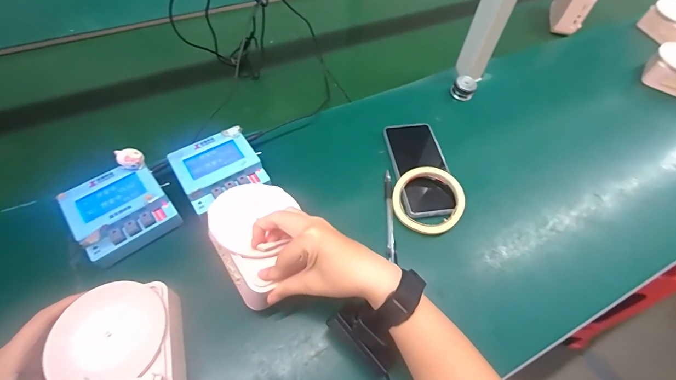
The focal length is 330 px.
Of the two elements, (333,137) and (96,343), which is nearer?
(96,343)

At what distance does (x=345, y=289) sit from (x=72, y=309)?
26.5cm

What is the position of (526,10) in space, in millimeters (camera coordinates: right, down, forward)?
(476, -453, 823)

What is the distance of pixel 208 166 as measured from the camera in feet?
1.408

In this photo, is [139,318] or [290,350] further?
[290,350]

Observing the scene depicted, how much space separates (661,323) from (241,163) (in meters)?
1.463

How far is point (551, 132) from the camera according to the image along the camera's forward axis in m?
0.585

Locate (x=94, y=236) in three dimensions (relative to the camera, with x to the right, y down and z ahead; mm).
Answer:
(-271, 52, 364)

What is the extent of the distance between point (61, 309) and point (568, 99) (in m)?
0.813

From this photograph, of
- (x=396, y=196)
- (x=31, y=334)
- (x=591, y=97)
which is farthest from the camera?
(x=591, y=97)

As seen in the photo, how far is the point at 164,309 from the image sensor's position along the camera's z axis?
12.74 inches

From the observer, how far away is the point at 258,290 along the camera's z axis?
322mm

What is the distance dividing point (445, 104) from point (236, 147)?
0.373m

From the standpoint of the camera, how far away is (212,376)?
1.111 feet

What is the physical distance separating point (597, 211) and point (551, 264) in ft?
0.484

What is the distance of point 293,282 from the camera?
1.043ft

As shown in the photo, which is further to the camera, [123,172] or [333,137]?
[333,137]

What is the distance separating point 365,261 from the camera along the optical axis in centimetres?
30.5

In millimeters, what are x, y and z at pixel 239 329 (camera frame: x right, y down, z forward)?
(-111, 157, 367)

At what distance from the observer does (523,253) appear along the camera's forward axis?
0.447 metres

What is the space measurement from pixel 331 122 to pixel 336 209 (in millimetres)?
146

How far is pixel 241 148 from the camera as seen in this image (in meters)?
0.445

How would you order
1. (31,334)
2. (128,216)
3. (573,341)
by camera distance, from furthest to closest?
(573,341) > (128,216) > (31,334)
